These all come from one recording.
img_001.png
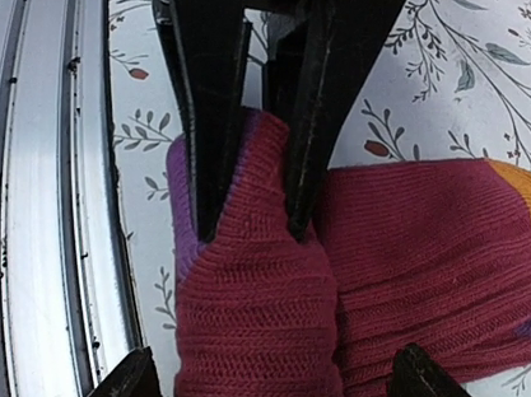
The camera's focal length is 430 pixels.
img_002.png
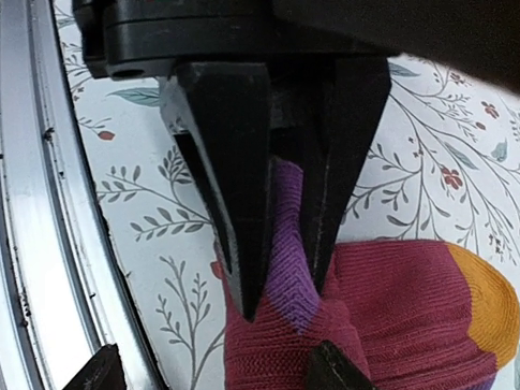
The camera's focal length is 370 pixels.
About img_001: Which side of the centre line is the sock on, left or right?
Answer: Right.
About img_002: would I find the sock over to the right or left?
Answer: Right.
